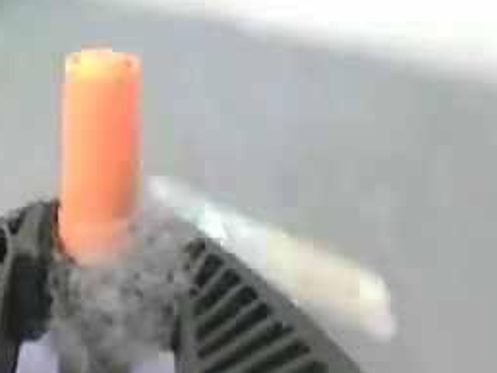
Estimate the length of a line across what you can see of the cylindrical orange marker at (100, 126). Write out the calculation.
Real size: about 2.9 cm
Endpoints: (97, 262), (103, 49)
Size in the image = sqrt((103 - 97)^2 + (262 - 49)^2) = 213 px
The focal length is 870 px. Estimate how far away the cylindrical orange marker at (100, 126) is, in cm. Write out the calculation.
Depth = focal length * real size / size in the image = 870 * 2.9 / 213 = 11.8 cm
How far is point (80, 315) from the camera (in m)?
0.115
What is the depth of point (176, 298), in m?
0.114
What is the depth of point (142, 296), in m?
0.114
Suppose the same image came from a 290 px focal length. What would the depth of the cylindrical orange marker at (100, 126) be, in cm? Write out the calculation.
Depth = focal length * real size / size in the image = 290 * 2.9 / 213 = 3.9 cm
